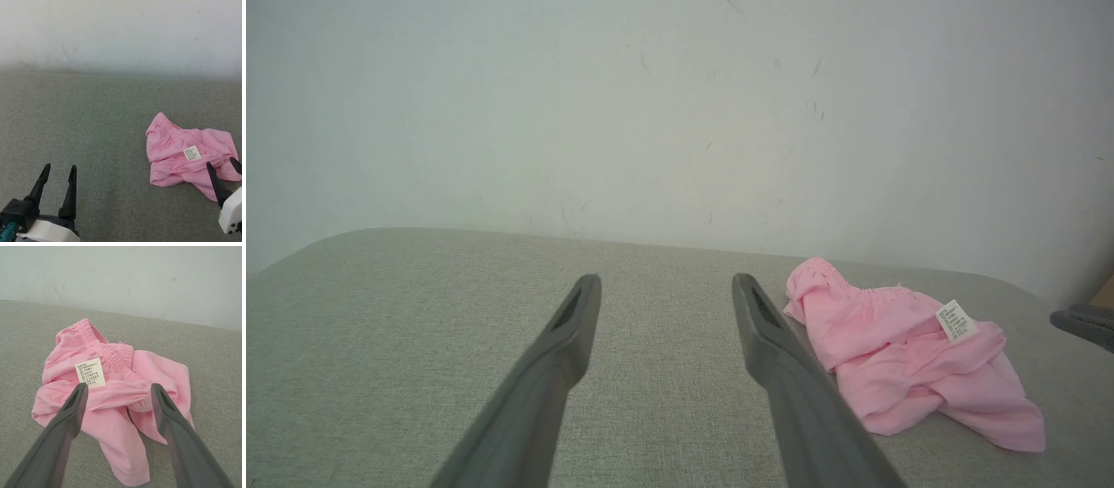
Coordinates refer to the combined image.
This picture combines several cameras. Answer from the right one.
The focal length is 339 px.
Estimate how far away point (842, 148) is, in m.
0.597
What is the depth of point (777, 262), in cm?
47.3
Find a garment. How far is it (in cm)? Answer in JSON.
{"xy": [897, 353], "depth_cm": 25.0}
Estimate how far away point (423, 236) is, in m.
0.419
